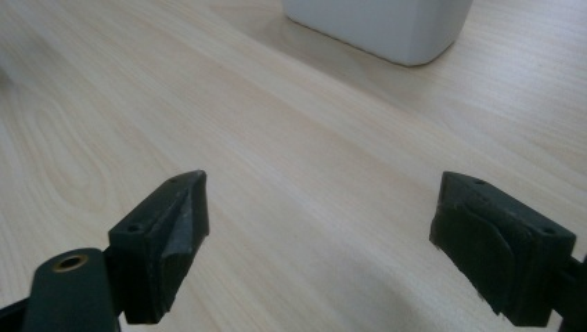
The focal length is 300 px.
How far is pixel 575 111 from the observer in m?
0.18

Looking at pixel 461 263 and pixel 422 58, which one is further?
pixel 422 58

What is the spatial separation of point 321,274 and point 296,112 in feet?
0.35

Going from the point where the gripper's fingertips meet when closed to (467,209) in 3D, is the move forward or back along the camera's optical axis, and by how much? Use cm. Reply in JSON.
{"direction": "back", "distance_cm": 3.1}

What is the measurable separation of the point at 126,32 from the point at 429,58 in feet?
0.89

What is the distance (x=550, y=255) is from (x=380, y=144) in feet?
0.39

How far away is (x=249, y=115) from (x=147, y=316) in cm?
15.3

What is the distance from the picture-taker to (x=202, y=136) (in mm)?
199

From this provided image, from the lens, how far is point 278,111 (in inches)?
8.03

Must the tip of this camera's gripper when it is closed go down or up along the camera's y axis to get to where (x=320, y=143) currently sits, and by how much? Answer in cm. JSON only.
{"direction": "up", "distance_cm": 2.3}

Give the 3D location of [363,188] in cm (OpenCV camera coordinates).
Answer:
(3.9, 1.2, 16.4)

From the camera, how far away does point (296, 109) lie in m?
0.20

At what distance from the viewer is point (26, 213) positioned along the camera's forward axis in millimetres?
182

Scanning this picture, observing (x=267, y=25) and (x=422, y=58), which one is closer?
(x=422, y=58)

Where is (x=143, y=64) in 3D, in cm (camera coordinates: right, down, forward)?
(-12.6, -8.7, 25.3)

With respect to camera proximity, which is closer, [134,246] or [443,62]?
[134,246]

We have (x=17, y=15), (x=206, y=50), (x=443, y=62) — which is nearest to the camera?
(x=443, y=62)

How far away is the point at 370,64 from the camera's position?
0.22 metres

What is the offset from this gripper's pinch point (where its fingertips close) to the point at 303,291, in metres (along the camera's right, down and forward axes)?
(-0.004, 0.049, 0.026)

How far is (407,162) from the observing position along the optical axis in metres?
0.17

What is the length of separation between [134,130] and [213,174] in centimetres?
7.6

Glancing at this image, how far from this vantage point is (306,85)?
215 mm

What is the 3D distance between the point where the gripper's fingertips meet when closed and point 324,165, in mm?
65

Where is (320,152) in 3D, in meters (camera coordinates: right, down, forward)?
(0.017, -0.008, 0.181)

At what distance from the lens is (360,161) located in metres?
0.17

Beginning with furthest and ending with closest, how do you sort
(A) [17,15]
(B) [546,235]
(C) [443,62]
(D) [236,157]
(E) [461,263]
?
(A) [17,15], (C) [443,62], (D) [236,157], (E) [461,263], (B) [546,235]

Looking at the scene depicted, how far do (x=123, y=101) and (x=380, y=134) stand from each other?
19.1cm
